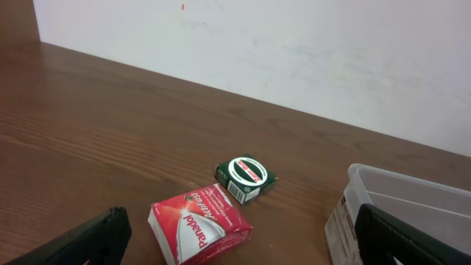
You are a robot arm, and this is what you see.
Quick check: fingertips to the green box at (244,177), along the approach axis, how far?
Answer:
The green box at (244,177) is 0.194 m ahead.
Question for the scene: gripper goes 0.04 m ahead in its facing direction — is the red box at (200,227) still beyond it? Answer yes or no.
Answer:
yes
Does pointing the jaws straight at the red box at (200,227) require an upward or a downward shift in the gripper camera image?
Answer:
Shift down.
For the red box at (200,227), what's the left/right correction for the gripper?
Answer:
0.036 m to the left, roughly.
